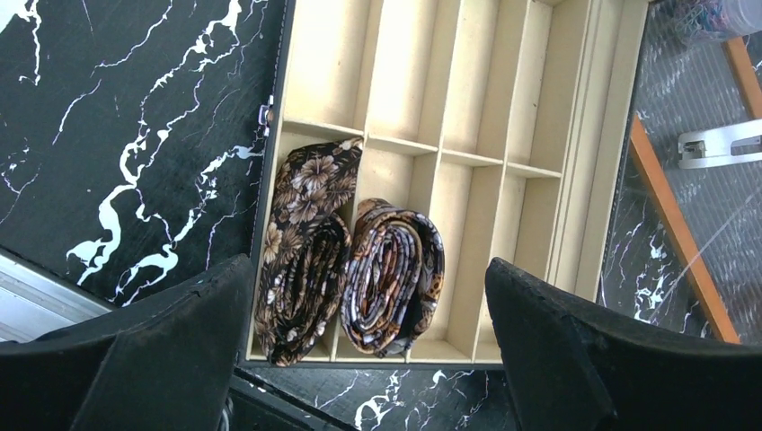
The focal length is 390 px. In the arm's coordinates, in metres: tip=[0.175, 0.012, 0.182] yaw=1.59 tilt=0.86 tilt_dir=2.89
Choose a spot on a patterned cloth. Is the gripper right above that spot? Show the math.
Patterned cloth: pixel (395, 267)
Where the gripper would land: (323, 238)
Error right in the image ≈ 0.049 m
Error up in the image ≈ -0.021 m
Image right, in the arm's axes = (cos(yaw), sin(yaw)) = (cos(1.59), sin(1.59)) = (-0.019, 1.000)
Image up, in the arm's axes = (-sin(yaw), cos(yaw)) = (-1.000, -0.019)
Move = error right · image right + error up · image up = 0.049 · (-0.019, 1.000) + (-0.021) · (-1.000, -0.019) = (0.020, 0.049) m
Goal = tip + move = (0.175, 0.012) + (0.020, 0.049) = (0.195, 0.061) m
Distance to move = √(0.020² + 0.049²) = 0.053 m
Lined up (within 0.02 m)? 0.053 ≥ 0.02, so no
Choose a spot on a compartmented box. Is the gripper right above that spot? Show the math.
Compartmented box: pixel (477, 85)
Where the gripper would land: (323, 238)
Error right in the image ≈ 0.142 m
Error up in the image ≈ 0.120 m
Image right, in the arm's axes = (cos(yaw), sin(yaw)) = (cos(1.59), sin(1.59)) = (-0.019, 1.000)
Image up, in the arm's axes = (-sin(yaw), cos(yaw)) = (-1.000, -0.019)
Move = error right · image right + error up · image up = 0.142 · (-0.019, 1.000) + 0.120 · (-1.000, -0.019) = (-0.123, 0.140) m
Goal = tip + move = (0.175, 0.012) + (-0.123, 0.140) = (0.052, 0.152) m
Distance to move = √((-0.123)² + 0.140²) = 0.186 m
Lined up (within 0.02 m)? 0.186 ≥ 0.02, so no
